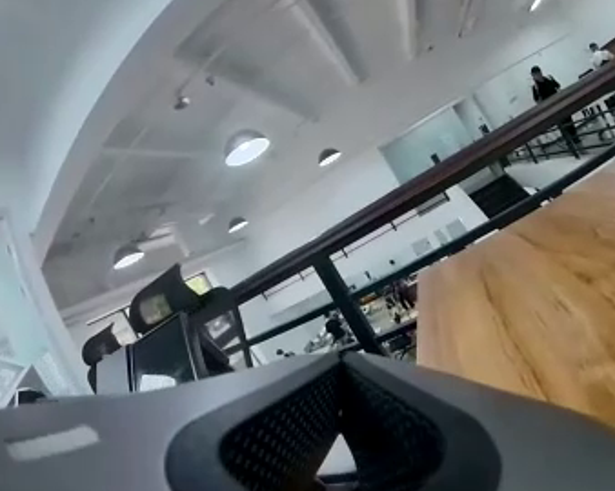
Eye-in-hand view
Can you tell if point (433, 186) is closer to the camera than point (295, 50)? yes
What's the as-the-crow-flies distance from point (406, 10) to point (575, 393), in m? Number only. 5.39
What is the Euclidean distance between point (250, 46) and point (130, 33), in m? Number only. 2.85
